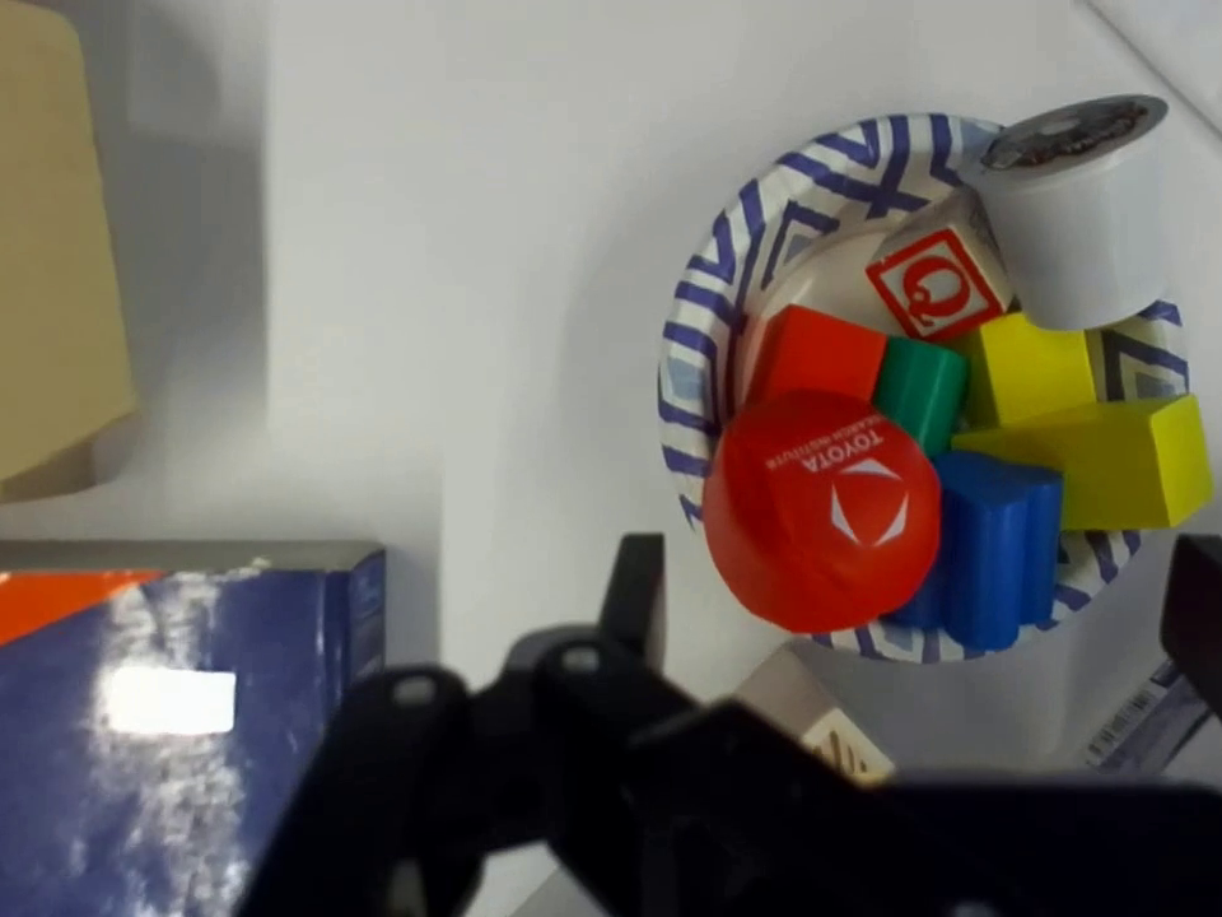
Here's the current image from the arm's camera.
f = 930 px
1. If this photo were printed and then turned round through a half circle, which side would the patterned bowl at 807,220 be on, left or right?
left
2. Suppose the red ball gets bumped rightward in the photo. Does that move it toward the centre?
no
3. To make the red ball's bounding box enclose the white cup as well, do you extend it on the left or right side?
right
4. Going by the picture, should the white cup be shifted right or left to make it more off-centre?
right
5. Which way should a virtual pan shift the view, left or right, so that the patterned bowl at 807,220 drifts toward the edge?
left
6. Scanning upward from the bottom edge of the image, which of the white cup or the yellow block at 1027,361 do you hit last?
the white cup
